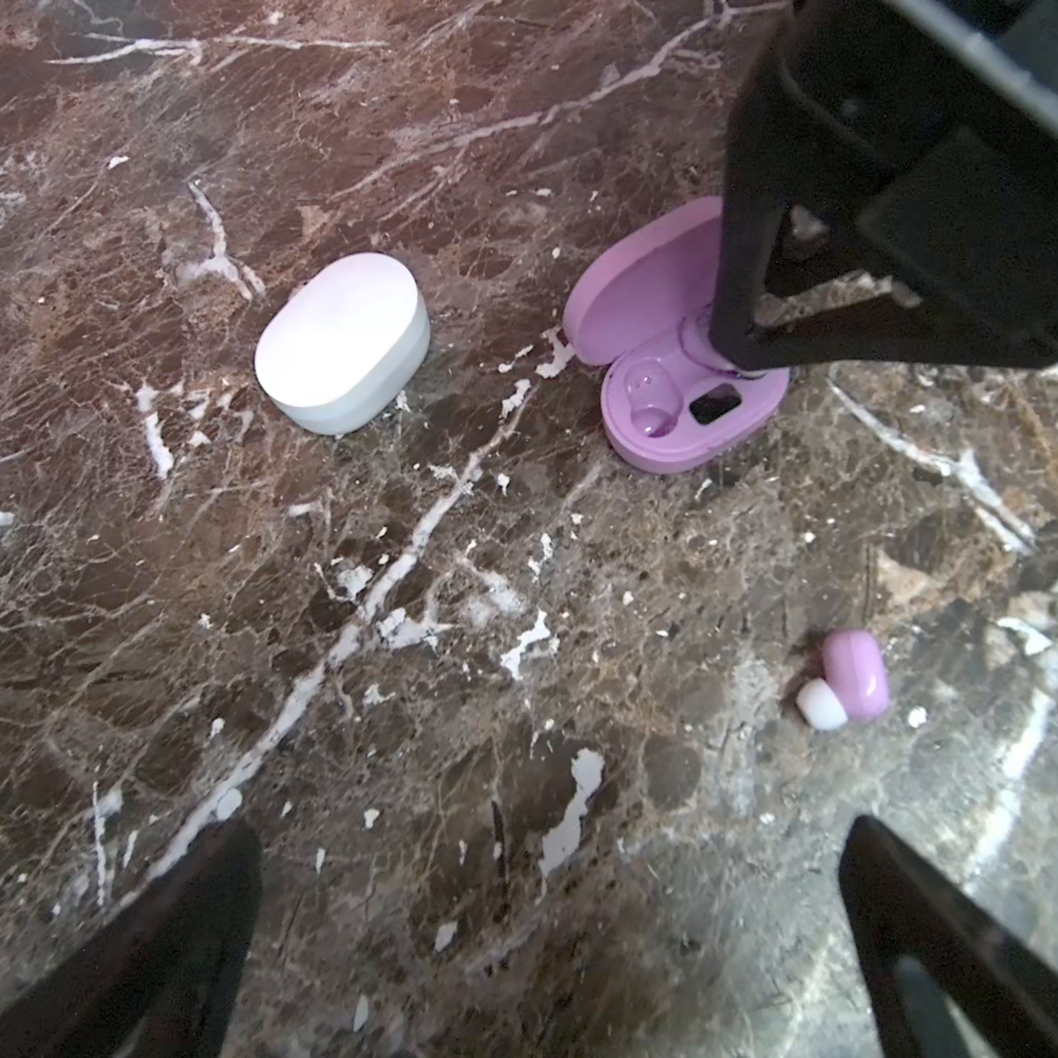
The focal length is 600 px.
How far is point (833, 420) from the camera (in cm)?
19.2
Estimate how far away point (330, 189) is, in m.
0.25
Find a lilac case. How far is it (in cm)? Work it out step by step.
Location: (639, 306)
Opposite edges: (631, 235), (719, 452)
Apparent size = √((719 − 631)² + (452 − 235)²) = 234 px
True size ≈ 6.2 cm
Distance from the camera = focal length × true size / apparent size = 600 × 6.2 / 234 = 15.9 cm
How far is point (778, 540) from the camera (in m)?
0.18
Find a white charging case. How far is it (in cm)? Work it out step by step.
Location: (339, 354)
Opposite edges: (281, 408), (413, 276)
Apparent size = √((413 − 281)² + (408 − 276)²) = 187 px
True size ≈ 5.8 cm
Distance from the camera = focal length × true size / apparent size = 600 × 5.8 / 187 = 18.6 cm
